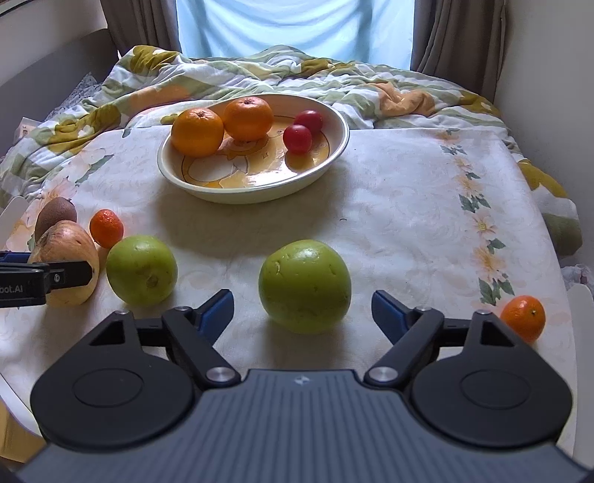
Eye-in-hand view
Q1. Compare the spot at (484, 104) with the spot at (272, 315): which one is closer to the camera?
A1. Going with the spot at (272, 315).

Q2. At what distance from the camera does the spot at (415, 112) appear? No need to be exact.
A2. It's 738 mm away.

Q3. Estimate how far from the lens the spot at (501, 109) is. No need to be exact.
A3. The depth is 907 mm.

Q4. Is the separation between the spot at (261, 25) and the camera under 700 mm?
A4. No

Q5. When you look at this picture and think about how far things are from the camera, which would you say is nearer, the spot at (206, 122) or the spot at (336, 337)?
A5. Should be the spot at (336, 337).

